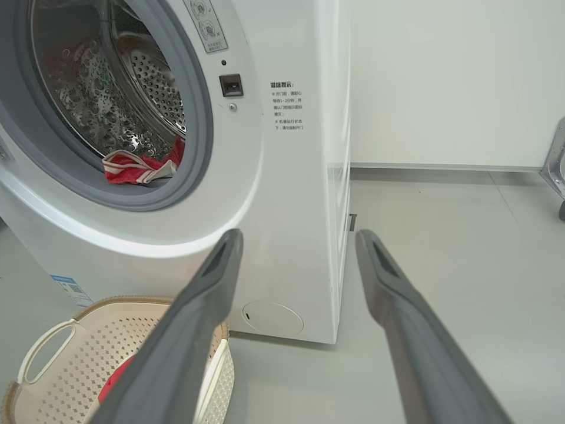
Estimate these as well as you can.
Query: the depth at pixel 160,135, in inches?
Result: 30.7
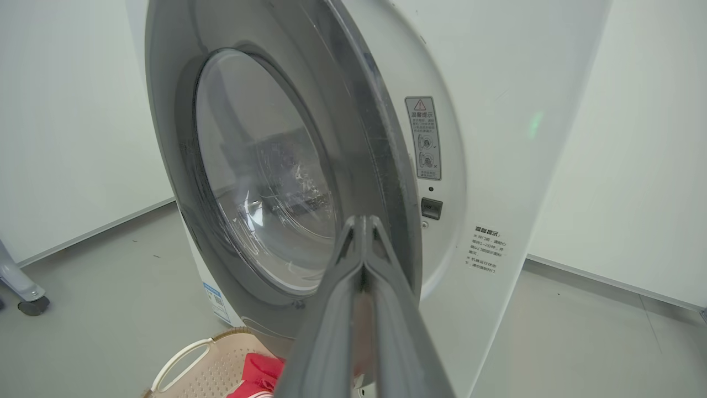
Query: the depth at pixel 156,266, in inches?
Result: 35.3
